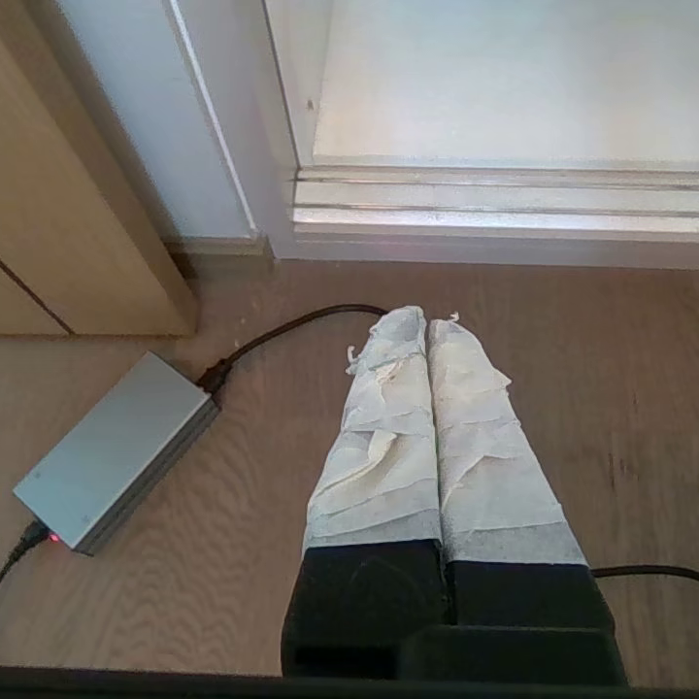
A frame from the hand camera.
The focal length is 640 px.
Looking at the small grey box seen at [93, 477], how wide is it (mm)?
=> It measures about 109 mm.
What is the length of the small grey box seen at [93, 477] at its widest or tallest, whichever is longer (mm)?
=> close to 207 mm
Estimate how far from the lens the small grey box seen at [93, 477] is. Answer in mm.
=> Close to 678 mm.
